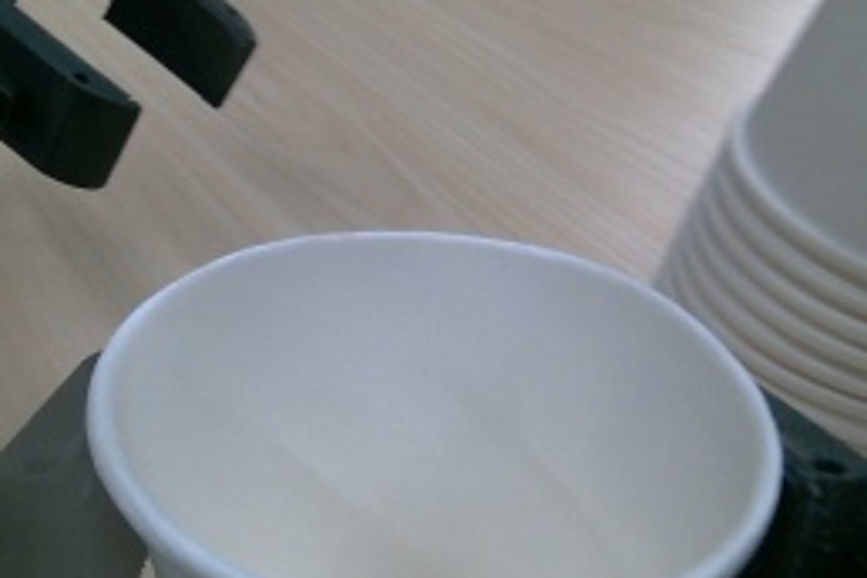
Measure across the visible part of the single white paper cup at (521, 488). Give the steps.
Physical size ≈ 6.0 cm
Opposite edges: (109, 488), (777, 488)
Size in the image = 777 − 109 = 668 px
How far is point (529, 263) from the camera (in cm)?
8.8
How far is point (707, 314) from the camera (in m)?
0.146
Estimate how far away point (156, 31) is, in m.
0.197
